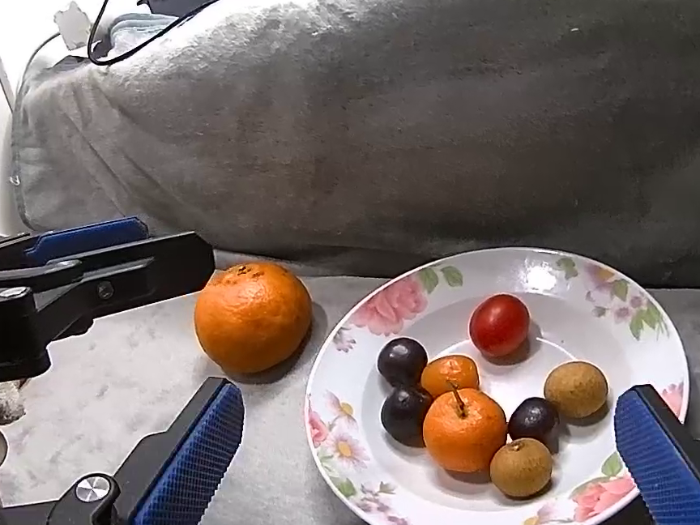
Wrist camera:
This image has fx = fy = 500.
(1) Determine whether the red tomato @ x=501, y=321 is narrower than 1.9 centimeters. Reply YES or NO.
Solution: NO
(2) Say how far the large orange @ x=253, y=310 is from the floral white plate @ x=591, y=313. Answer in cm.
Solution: About 18.4 centimeters, straight-line.
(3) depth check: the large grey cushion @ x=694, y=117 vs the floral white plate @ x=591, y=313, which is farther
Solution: I'd go with the floral white plate.
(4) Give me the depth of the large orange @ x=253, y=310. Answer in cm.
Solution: Roughly 26.6 centimeters.
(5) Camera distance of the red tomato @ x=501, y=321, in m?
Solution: Around 0.250 meters.
